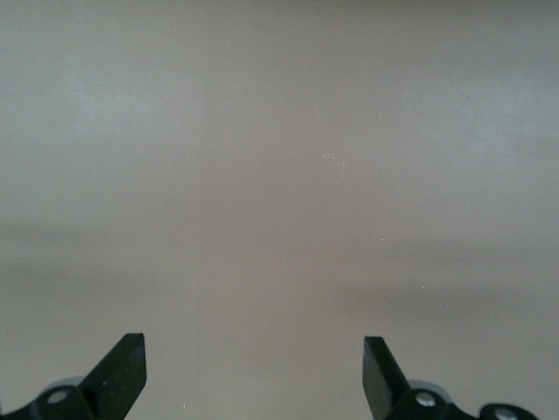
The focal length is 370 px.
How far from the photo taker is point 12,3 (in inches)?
20.61

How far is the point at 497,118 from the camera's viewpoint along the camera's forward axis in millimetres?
537

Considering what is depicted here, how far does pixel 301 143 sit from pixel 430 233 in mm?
239

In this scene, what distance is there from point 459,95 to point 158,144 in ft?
1.461

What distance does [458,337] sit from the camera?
0.587 m

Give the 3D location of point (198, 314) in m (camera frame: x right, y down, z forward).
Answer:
(-0.127, 0.164, 0.587)

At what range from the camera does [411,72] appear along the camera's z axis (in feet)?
1.738

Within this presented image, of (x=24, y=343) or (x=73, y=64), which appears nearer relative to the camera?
(x=73, y=64)

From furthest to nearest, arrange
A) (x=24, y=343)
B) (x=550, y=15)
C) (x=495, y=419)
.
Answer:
(x=24, y=343), (x=550, y=15), (x=495, y=419)

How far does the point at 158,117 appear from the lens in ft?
1.783

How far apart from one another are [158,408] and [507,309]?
58.5 cm

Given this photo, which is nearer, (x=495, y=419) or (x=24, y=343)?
(x=495, y=419)

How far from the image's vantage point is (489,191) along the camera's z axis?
1.813 feet

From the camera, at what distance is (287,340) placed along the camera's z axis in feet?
1.939

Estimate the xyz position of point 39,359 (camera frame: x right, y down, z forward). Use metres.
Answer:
(-0.388, 0.242, 0.602)

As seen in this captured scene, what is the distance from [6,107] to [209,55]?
0.310 m

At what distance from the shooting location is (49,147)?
1.813 ft

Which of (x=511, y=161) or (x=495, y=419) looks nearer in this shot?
(x=495, y=419)

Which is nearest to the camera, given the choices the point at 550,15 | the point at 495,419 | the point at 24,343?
the point at 495,419

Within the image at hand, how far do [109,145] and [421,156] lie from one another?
0.463 meters

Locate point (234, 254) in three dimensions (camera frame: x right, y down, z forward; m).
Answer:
(-0.069, 0.068, 0.572)

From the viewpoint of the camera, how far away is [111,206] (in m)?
0.564

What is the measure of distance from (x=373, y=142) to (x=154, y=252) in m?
0.371
